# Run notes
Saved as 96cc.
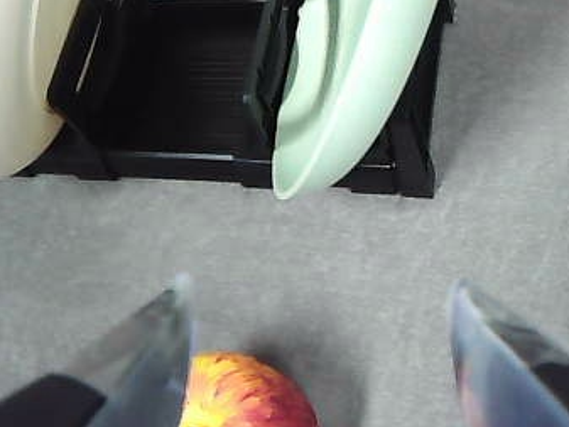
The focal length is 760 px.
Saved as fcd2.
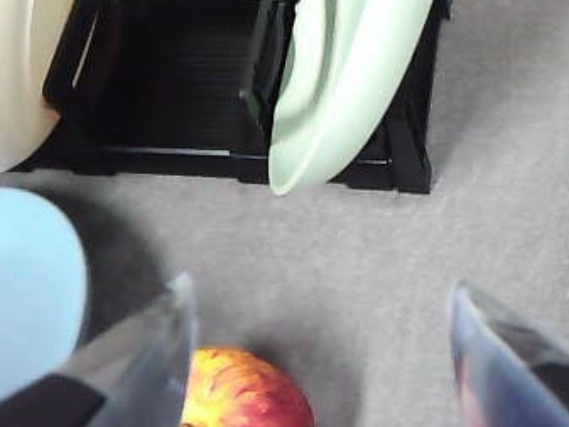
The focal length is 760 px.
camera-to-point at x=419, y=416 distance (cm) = 33.0
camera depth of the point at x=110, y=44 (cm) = 42.9
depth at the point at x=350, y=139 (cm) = 26.1
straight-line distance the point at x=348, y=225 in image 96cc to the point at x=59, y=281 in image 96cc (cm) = 15.5
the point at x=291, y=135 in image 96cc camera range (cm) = 37.6
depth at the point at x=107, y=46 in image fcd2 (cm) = 42.8
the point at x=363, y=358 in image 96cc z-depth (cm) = 34.9
